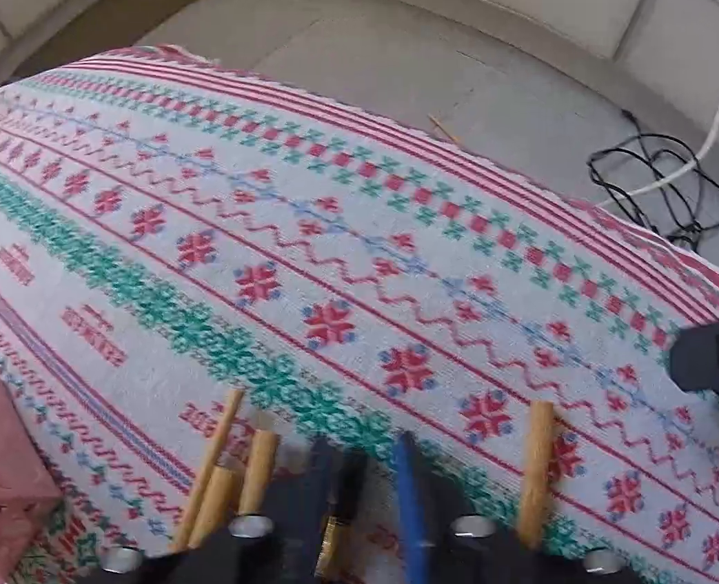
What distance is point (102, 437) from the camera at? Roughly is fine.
13 centimeters
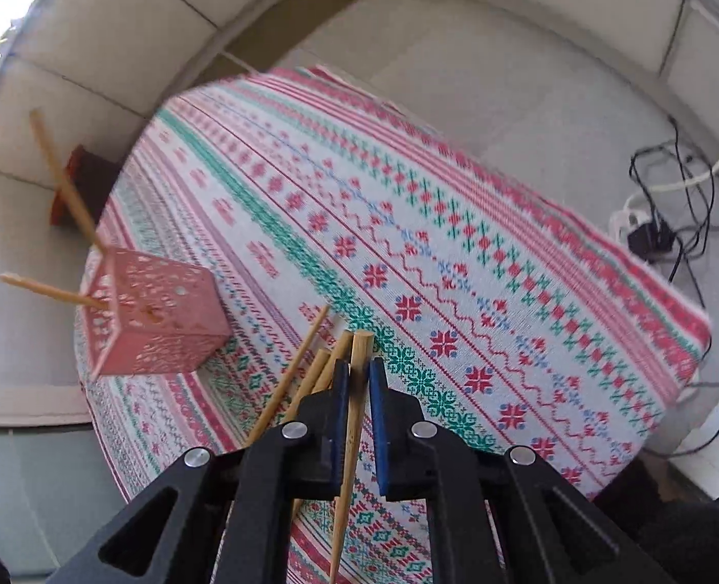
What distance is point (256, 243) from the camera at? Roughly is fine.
24 centimeters
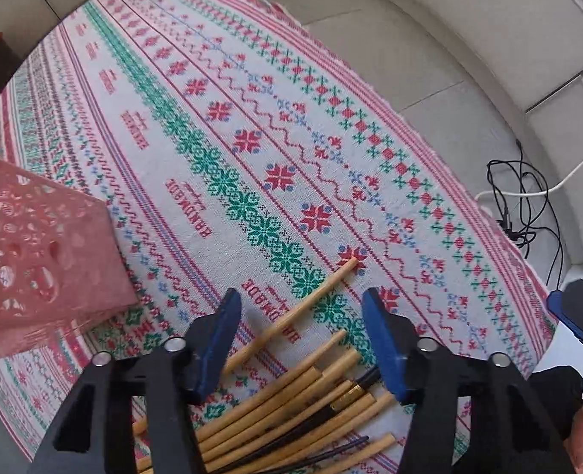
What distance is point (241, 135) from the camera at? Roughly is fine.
14 centimeters
